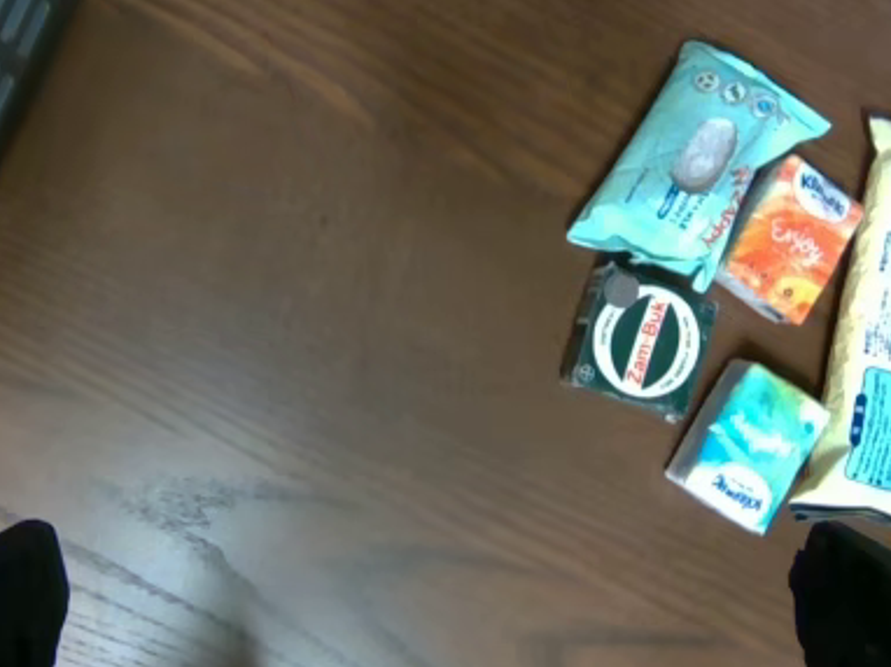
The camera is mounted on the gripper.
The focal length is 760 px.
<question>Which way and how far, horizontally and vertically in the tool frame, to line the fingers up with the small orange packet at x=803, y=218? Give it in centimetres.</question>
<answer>19.2 cm right, 5.9 cm down.</answer>
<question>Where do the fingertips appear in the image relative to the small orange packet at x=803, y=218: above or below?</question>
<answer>Below.</answer>
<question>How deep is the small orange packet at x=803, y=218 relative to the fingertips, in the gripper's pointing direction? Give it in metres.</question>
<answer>Roughly 0.290 m.</answer>
